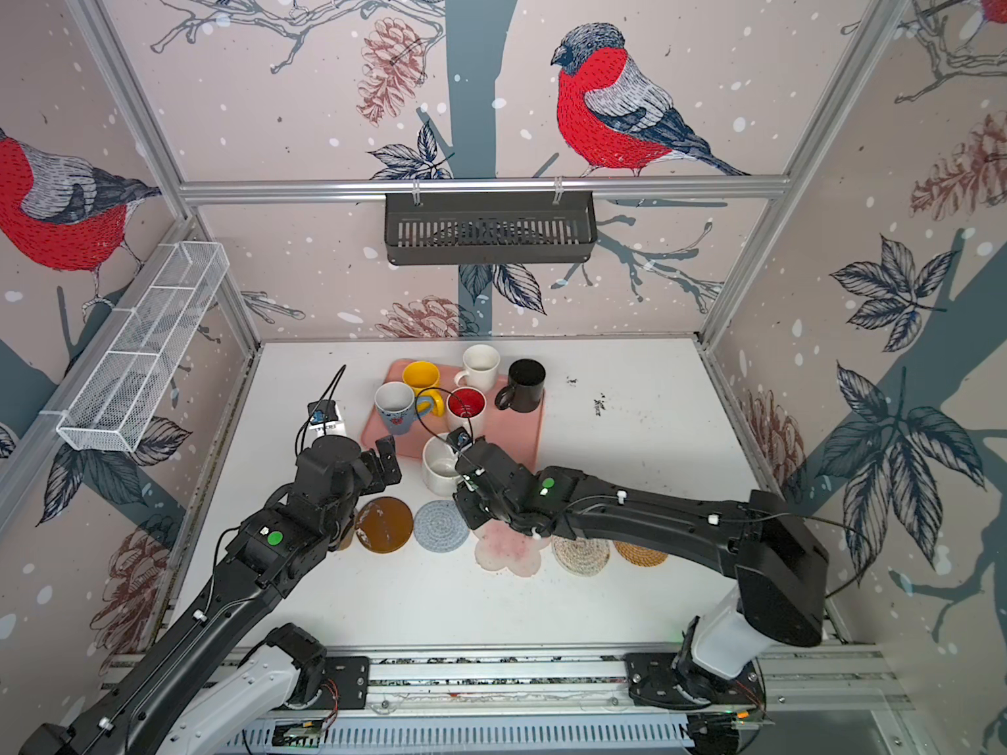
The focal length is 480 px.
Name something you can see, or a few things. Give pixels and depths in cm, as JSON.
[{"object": "white wire mesh shelf", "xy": [112, 409], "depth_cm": 70.9}, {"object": "black hanging wire basket", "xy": [421, 229], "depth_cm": 96.3}, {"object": "black mug", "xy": [523, 390], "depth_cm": 104.3}, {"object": "cream mug at back", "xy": [481, 362], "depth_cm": 109.7}]
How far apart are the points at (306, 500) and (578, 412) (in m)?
0.719
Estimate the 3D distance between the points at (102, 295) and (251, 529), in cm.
52.7
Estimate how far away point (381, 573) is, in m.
0.871
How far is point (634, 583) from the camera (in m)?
0.856
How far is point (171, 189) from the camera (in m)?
0.927
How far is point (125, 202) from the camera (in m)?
0.834
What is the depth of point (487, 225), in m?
1.079
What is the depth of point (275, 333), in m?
1.258
